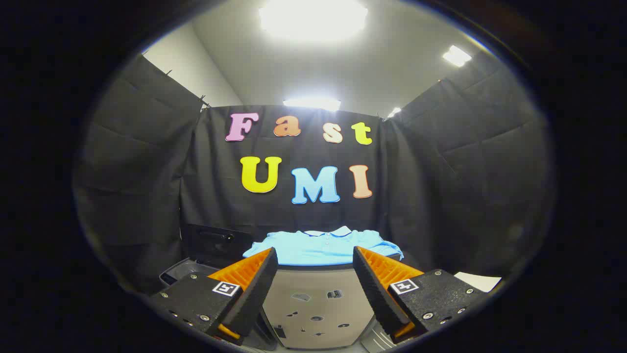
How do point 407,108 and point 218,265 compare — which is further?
point 407,108

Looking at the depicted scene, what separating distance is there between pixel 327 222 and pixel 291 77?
9.103 feet

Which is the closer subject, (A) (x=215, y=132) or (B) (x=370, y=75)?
(A) (x=215, y=132)

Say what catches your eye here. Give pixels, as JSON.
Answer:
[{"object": "black cloth booth wall", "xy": [147, 196]}]

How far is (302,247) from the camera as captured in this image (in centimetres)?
40.5

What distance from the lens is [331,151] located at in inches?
52.39

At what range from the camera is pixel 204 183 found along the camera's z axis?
1001mm

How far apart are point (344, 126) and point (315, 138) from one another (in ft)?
1.098

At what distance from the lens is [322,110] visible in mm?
1467

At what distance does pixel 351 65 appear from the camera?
1890 millimetres

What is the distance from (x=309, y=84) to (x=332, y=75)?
485 mm

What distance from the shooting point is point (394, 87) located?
7.411 ft

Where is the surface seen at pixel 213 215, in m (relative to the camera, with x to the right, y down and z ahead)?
(-0.768, 0.278, 0.977)

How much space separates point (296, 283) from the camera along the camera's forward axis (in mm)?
325

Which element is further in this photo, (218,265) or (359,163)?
(359,163)

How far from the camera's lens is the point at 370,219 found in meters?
1.208

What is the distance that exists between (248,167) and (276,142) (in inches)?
13.18

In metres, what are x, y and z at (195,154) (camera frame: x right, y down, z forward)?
(-1.001, -0.265, 1.017)
